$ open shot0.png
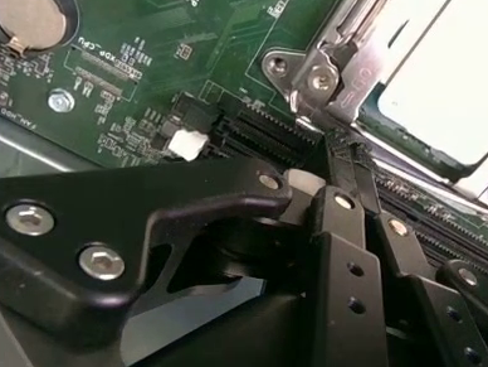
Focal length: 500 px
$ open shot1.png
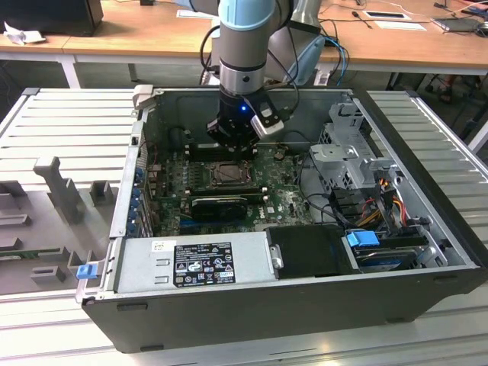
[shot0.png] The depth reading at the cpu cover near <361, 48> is 13.4 centimetres.
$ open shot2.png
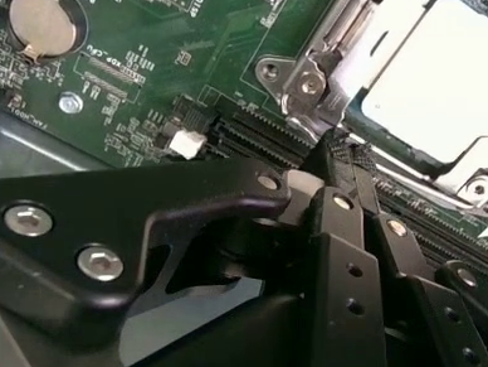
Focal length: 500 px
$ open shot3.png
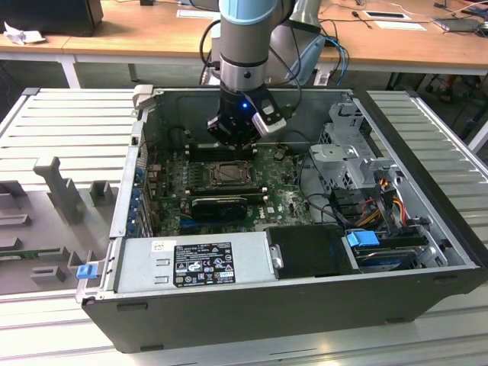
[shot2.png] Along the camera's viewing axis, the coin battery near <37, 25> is 15.9 centimetres out.
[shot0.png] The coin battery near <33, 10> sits 14.4 centimetres from the camera.
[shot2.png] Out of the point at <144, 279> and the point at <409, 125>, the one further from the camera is the point at <409, 125>.
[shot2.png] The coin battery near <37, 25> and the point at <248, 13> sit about 6.4 centimetres from each other.
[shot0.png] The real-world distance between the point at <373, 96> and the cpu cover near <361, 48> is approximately 1.6 centimetres.
